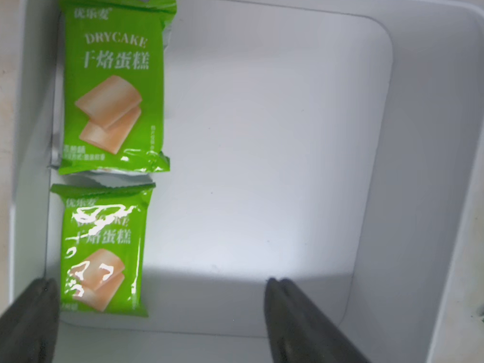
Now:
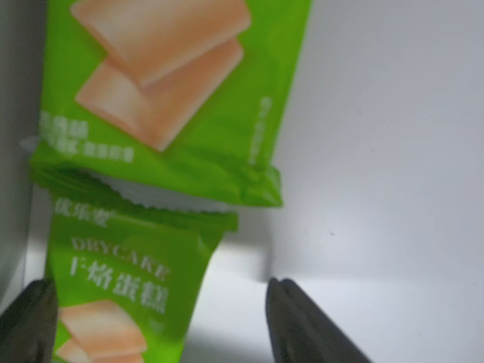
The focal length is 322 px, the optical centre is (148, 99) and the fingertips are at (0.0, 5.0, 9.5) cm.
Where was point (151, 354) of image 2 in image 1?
[127, 269]
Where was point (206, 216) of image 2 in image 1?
[142, 186]
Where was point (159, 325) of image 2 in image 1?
[128, 250]
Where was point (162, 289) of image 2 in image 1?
[127, 230]
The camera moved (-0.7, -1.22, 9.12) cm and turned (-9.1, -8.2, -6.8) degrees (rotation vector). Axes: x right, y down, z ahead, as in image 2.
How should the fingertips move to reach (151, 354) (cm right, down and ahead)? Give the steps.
Match in image 1: (127, 269)
Lens distortion: small
With the camera's turn undone = (127, 269) rotated by (9.1, 8.2, 6.8) degrees = (157, 207)
Shift in y = 207 − 354 = -147 px
Pixels from centre = 207 − 99 = 108 px
Depth = (focal length × move down − pixels from centre × move ahead) / shift = (322 × (-1.22) − 108 × 9.12) / (-147) = (-392.84 − 984.96) / (-147) = -1377.8 / (-147) = 9.4 cm
Right of the camera ≈ 0.1 cm
Down from the camera ≈ 7.0 cm
Offset = (right, down, depth) − fingertips = (0.1, 7.0, 9.4) − (0.0, 5.0, 9.5) = (0.1, 2.0, -0.1) cm
Is that point where the fingertips would close? maybe
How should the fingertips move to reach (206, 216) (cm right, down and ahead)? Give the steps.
Match in image 1: (142, 186)
Lens distortion: small
With the camera's turn undone = (142, 186) rotated by (9.1, 8.2, 6.8) degrees = (181, 135)
Shift in y = 135 − 216 = -81 px
Pixels from centre = 135 − 99 = 36 px
Depth = (focal length × move down − pixels from centre × move ahead) / shift = (322 × (-1.22) − 36 × 9.12) / (-81) = (-392.84 − 328.32) / (-81) = -721.16 / (-81) = 8.9 cm
Right of the camera ≈ 1.6 cm
Down from the camera ≈ 3.0 cm
Offset = (right, down, depth) − fingertips = (1.6, 3.0, 8.9) − (0.0, 5.0, 9.5) = (1.6, -2.0, -0.6) cm
Is that point where the fingertips would close? no
